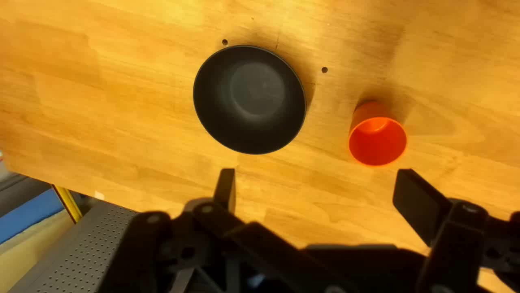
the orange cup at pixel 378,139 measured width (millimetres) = 85
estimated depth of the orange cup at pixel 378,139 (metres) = 0.457
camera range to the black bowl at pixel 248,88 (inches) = 19.7
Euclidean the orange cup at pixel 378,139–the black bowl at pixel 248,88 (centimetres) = 22.3
